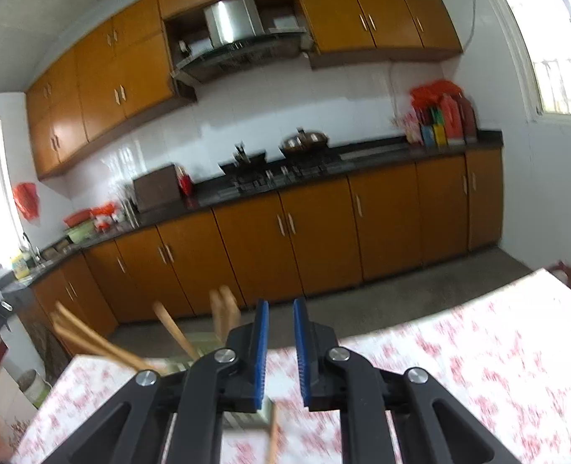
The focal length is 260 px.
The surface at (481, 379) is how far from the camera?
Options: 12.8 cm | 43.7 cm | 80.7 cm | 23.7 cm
23.7 cm
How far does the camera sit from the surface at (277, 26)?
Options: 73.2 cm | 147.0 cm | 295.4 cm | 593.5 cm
147.0 cm
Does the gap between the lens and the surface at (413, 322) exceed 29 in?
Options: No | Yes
Yes
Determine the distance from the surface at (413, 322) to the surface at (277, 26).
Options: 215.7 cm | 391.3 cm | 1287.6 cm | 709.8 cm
215.7 cm
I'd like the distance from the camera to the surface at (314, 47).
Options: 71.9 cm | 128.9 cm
128.9 cm
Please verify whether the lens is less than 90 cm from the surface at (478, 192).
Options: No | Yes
No
